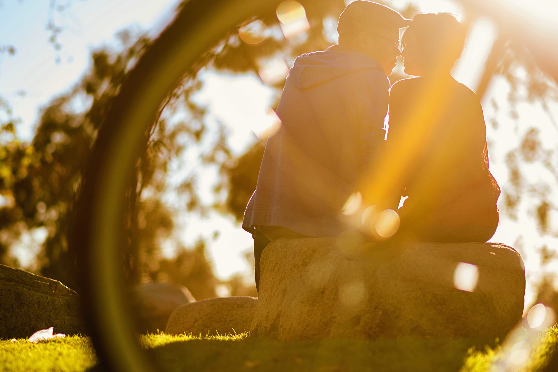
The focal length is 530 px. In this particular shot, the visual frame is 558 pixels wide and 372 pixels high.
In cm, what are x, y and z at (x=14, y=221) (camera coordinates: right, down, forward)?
(-1306, 177, 2585)

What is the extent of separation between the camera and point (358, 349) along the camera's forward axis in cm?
314

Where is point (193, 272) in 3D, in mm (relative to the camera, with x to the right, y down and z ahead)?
(-4794, 4873, 29371)

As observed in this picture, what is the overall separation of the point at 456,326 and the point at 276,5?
8.66 feet

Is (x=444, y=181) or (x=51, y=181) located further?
(x=51, y=181)

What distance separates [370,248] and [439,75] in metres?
1.38

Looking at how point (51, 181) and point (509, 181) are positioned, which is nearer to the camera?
point (509, 181)

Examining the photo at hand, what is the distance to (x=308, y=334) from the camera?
360cm

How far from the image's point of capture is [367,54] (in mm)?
4139

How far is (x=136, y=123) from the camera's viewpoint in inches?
70.0

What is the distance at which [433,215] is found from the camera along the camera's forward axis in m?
3.95

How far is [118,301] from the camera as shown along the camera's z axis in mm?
1748

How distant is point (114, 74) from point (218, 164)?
10.8 m

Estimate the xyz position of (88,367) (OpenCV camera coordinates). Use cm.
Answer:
(-117, 111, 319)

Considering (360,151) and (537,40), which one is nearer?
(537,40)

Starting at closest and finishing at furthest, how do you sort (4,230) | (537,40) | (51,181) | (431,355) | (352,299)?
(537,40)
(431,355)
(352,299)
(51,181)
(4,230)

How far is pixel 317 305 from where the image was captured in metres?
3.61

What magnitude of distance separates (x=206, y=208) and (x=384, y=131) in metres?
9.28

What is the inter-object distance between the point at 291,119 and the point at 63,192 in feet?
7.34

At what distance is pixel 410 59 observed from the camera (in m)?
4.12

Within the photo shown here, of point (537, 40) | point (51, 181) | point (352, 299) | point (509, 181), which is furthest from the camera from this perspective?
point (51, 181)

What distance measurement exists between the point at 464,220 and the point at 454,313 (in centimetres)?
76

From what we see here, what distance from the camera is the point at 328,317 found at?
359cm
